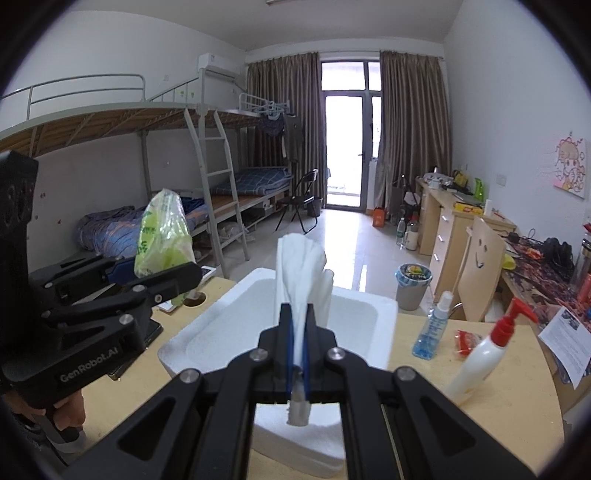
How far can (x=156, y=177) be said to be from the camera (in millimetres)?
2200

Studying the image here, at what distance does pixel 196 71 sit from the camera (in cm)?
217.7

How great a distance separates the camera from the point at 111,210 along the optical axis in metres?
1.609

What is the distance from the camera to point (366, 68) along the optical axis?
8.392ft

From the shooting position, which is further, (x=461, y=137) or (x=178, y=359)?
(x=461, y=137)

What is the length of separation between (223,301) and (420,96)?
3664mm

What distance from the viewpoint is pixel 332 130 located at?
3.249m

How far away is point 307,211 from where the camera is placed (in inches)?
130.84

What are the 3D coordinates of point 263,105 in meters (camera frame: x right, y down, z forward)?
(-0.439, -1.973, 2.587)

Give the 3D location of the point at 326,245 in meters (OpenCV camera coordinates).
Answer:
(0.337, -0.068, 2.506)

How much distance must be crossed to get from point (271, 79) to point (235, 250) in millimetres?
2962

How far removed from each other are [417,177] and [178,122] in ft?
10.377

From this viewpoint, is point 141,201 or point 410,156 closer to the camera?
point 141,201

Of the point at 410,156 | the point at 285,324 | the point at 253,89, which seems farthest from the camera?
the point at 253,89

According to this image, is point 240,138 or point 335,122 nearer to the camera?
point 335,122

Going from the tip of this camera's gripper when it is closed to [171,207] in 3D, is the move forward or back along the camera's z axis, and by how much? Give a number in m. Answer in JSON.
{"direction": "forward", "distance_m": 0.020}

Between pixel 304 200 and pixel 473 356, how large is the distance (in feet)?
9.047

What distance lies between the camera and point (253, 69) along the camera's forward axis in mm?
2990

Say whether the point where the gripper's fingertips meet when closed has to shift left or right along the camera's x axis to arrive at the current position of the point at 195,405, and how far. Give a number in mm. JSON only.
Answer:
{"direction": "left", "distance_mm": 32}

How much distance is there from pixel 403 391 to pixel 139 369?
0.419m

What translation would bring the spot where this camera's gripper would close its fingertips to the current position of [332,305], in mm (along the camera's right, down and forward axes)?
(39, 23, 113)

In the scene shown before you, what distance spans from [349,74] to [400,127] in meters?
1.240

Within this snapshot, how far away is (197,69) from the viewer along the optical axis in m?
2.180

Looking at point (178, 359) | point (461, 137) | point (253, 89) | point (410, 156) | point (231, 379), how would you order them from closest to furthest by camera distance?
point (231, 379) < point (178, 359) < point (461, 137) < point (410, 156) < point (253, 89)

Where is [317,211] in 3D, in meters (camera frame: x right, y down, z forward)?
(0.311, -0.584, 3.289)

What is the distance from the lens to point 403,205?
8.756 feet

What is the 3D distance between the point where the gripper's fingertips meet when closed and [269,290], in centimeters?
15.0
